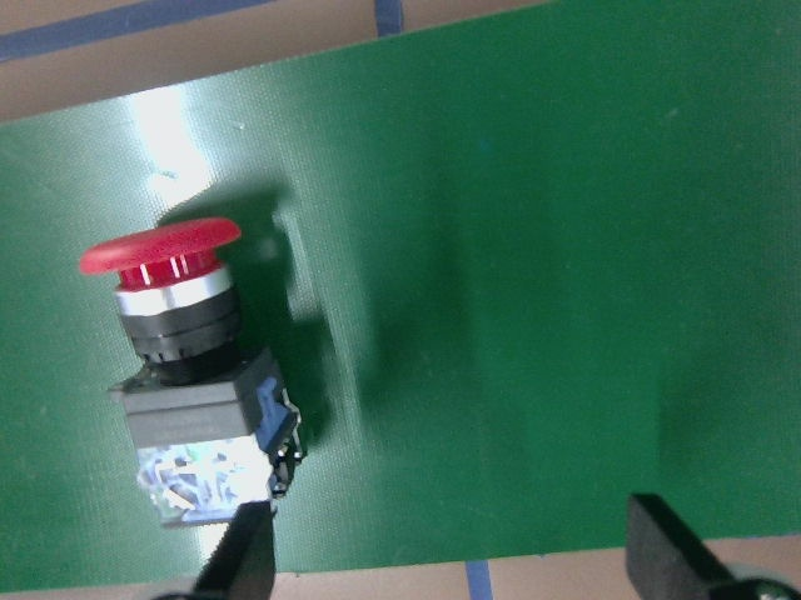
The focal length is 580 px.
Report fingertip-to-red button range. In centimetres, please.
10.0
